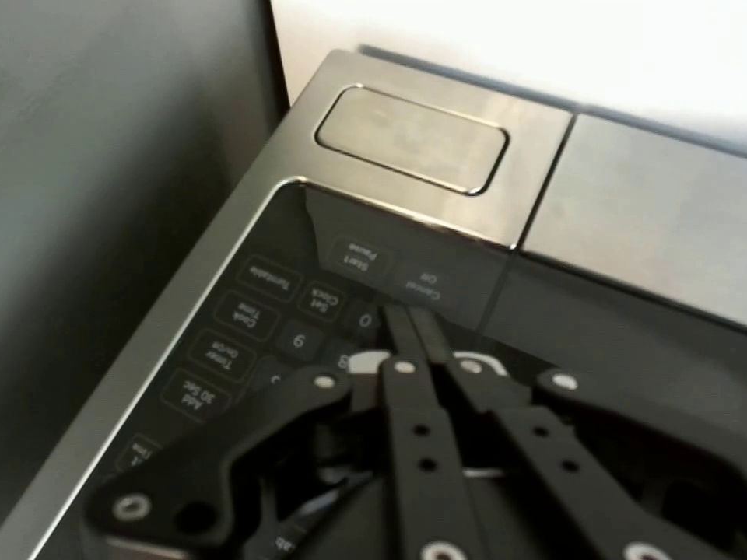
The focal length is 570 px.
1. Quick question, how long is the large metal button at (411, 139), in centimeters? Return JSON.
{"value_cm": 6.3}
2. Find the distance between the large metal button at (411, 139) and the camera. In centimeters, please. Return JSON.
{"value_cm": 20.4}
